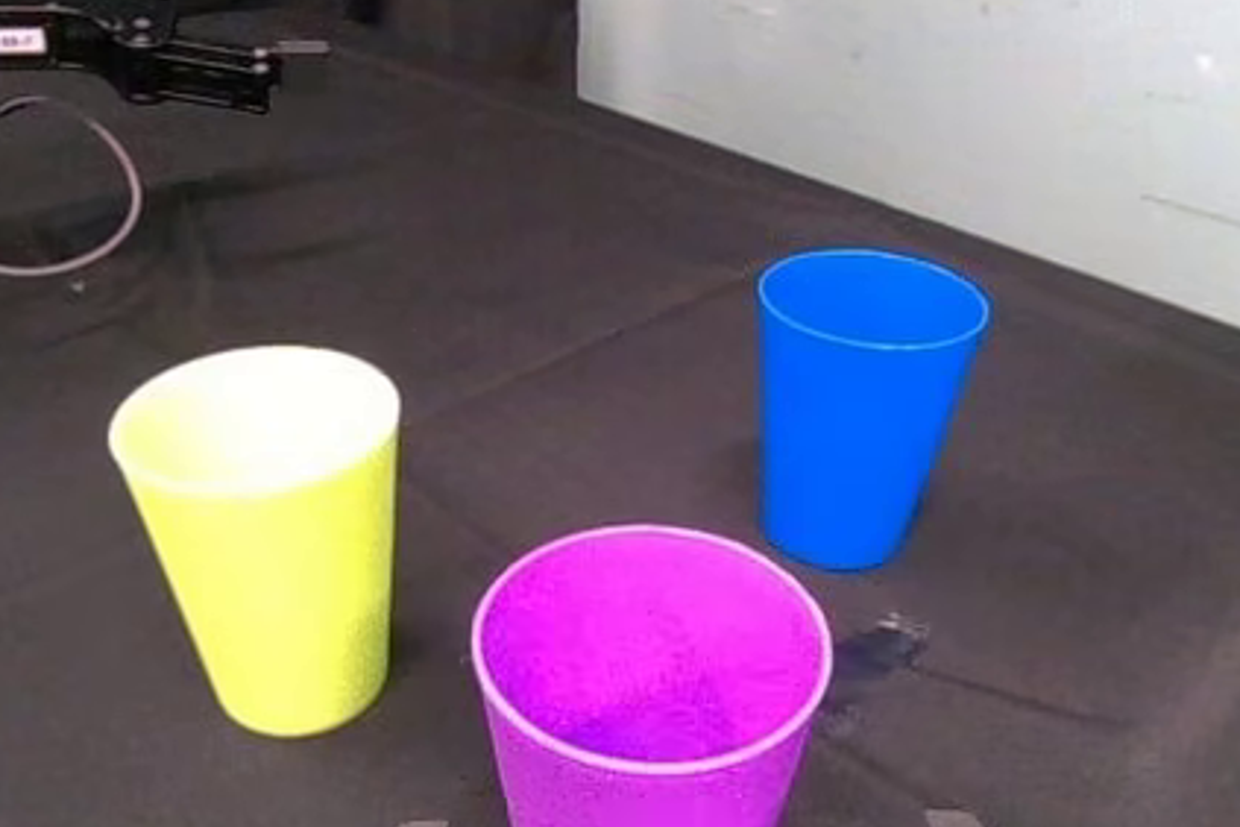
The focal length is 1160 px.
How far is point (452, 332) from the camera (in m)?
0.47
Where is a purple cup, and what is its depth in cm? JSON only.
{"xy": [649, 658], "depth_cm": 24.4}
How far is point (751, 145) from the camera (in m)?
0.99
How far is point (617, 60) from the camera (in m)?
1.08
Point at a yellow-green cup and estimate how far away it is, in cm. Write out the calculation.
Position in the image: (259, 453)
Opposite edges: (255, 347), (255, 731)
Apparent size = 731 - 347 = 384 px
Actual size ≈ 9.5 cm
Distance from the camera = focal length * actual size / apparent size = 1160 * 9.5 / 384 = 28.7 cm
